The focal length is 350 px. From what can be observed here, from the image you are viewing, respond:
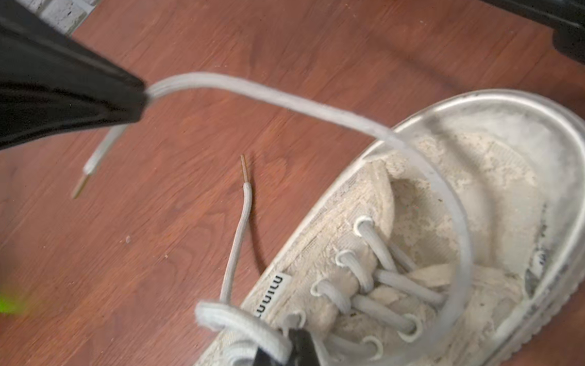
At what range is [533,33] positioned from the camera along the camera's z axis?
0.590ft

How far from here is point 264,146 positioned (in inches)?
9.38

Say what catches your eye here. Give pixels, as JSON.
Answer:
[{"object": "held lace", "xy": [291, 105]}]

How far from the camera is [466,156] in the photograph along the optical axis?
139 millimetres

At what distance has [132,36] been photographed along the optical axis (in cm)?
36.0

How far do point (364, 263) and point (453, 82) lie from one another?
11.7 cm

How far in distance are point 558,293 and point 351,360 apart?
75 millimetres

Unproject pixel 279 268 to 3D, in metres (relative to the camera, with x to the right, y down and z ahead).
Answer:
(-0.006, 0.034, 0.153)

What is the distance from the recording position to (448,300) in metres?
0.124

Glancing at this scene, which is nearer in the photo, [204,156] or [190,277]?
[190,277]

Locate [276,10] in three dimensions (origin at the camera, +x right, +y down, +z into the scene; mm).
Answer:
(-14, -131, 272)

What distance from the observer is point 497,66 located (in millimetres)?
183

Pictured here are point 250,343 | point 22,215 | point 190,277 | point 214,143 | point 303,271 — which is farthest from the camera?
point 22,215

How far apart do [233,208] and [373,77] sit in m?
0.122

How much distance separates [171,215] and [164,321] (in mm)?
68

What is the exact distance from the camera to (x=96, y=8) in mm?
416

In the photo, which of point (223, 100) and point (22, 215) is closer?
point (223, 100)

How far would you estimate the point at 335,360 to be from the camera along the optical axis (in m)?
0.118
